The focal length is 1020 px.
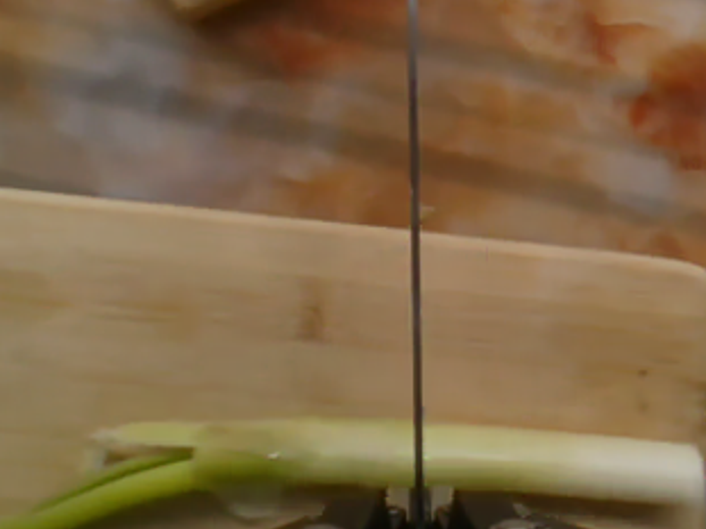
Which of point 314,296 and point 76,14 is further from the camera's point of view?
point 76,14

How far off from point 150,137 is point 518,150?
126 mm

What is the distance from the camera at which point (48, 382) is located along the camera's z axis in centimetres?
34.5

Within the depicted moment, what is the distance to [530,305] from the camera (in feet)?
1.085

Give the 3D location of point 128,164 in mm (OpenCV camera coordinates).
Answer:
(-77, -34, 359)

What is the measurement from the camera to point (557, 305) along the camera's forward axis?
33.0 cm

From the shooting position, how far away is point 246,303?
339 mm

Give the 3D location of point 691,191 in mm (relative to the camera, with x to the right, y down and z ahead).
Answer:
(115, -25, 341)

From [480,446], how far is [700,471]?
6.9 cm

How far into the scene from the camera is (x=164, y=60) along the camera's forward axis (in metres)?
0.357

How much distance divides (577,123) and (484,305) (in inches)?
2.81

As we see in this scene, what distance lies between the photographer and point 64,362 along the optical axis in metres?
0.345

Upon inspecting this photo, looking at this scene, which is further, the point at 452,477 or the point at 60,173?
the point at 60,173

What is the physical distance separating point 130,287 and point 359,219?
3.09 inches

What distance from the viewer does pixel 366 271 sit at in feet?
1.102

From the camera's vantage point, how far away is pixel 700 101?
340 mm

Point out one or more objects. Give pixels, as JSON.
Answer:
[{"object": "blade", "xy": [414, 214]}]

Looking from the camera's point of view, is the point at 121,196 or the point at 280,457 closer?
the point at 280,457
